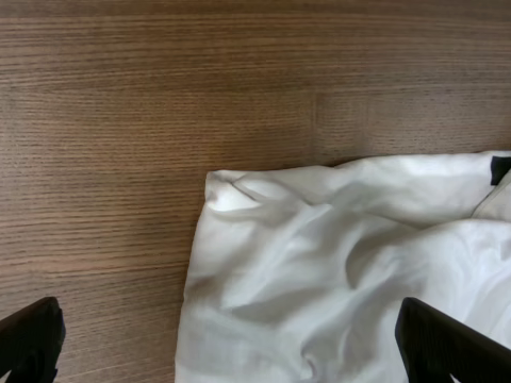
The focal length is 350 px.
Input: Which way should the end effector shift to line up with the fabric at (x=328, y=240), left or right?
Output: right
Input: how far do I still have to push forward to be even with the fabric at (x=328, y=240)
Use mm. A rough figure will do.
Output: 113
